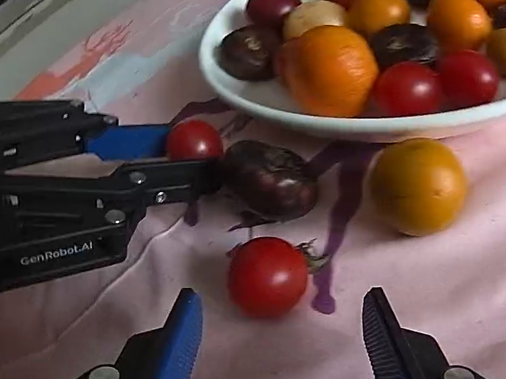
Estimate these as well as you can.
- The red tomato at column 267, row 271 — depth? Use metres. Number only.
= 0.142
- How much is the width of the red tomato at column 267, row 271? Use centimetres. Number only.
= 2.8
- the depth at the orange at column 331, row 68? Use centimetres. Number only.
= 18.1
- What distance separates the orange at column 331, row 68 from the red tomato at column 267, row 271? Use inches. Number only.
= 3.8
